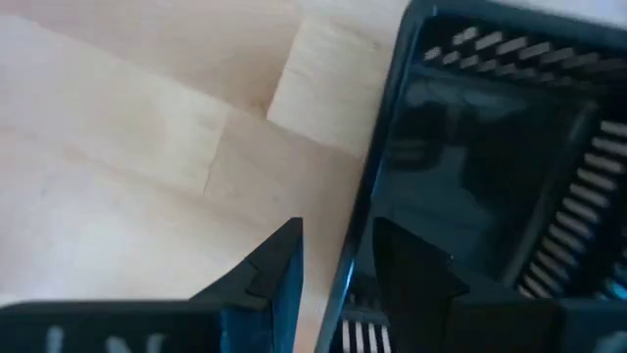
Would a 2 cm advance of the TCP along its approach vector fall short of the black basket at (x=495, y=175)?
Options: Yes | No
Yes
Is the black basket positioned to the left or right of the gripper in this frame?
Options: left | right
right
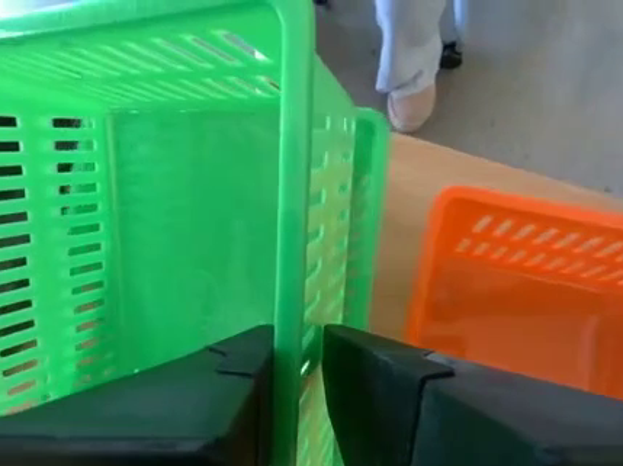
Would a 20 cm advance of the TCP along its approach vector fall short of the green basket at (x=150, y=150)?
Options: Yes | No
No
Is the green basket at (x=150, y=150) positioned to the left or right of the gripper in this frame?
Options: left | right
left
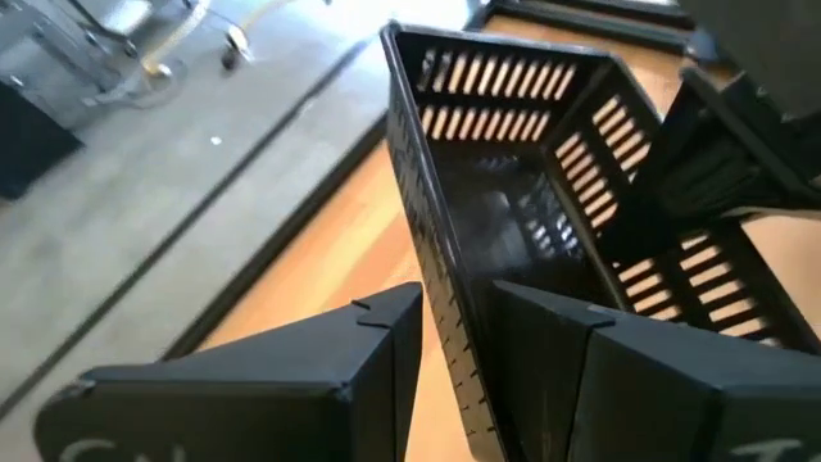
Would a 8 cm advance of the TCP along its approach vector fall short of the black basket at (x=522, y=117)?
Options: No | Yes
Yes
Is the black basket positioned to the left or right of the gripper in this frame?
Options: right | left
right
